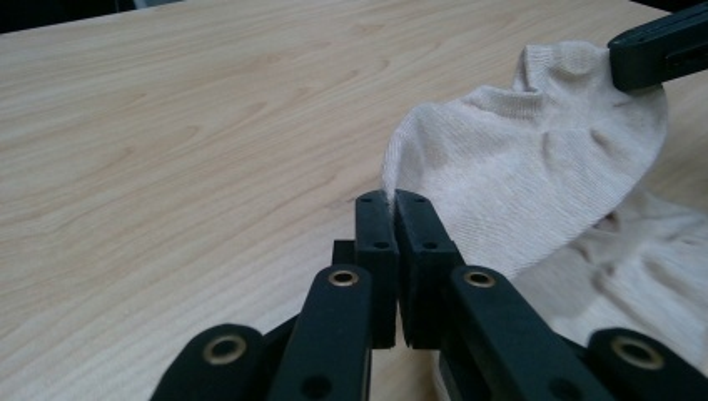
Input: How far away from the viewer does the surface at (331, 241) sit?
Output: 18.4 cm.
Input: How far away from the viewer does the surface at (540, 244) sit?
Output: 11.7 cm.
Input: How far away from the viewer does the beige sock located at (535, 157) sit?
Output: 14.9 cm.
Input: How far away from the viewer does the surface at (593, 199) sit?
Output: 13.1 cm.
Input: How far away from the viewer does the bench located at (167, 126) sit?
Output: 24.5 cm.
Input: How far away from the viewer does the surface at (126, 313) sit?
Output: 15.5 cm.
